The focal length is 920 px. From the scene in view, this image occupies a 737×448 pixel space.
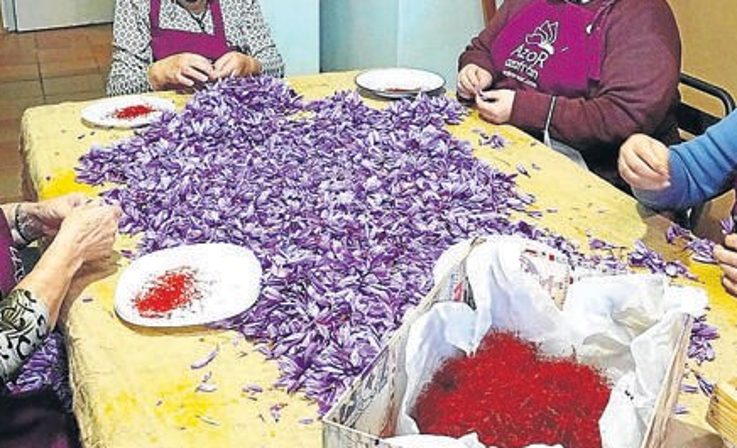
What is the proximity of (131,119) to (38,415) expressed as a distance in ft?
3.05

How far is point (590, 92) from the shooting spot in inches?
97.3

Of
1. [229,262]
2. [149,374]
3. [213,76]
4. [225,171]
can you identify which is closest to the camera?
[149,374]

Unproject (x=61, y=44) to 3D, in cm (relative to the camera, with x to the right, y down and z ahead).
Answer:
(-209, -122, 632)

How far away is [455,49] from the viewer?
13.1 feet

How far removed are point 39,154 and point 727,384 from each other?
5.33ft

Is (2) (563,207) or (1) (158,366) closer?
(1) (158,366)

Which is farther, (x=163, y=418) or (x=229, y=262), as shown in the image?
(x=229, y=262)

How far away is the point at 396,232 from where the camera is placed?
5.56 ft

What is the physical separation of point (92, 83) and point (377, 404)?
4.94 metres

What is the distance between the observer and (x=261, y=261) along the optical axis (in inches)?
64.6

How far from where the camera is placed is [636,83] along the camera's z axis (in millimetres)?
2348

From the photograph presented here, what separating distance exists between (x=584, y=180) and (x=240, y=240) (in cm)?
80

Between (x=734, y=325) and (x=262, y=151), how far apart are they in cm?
107

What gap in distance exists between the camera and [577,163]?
7.73 feet

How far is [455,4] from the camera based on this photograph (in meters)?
3.89

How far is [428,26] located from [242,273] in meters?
2.51

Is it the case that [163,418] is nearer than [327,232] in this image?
Yes

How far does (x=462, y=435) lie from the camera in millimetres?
1071

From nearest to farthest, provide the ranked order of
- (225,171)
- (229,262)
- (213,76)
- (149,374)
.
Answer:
(149,374)
(229,262)
(225,171)
(213,76)

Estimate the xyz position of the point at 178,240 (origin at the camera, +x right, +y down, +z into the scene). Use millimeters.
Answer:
(-353, 31, 1733)

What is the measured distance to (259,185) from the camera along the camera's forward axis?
191 cm

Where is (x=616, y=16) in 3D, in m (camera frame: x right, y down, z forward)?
(0.66, -0.55, 2.42)
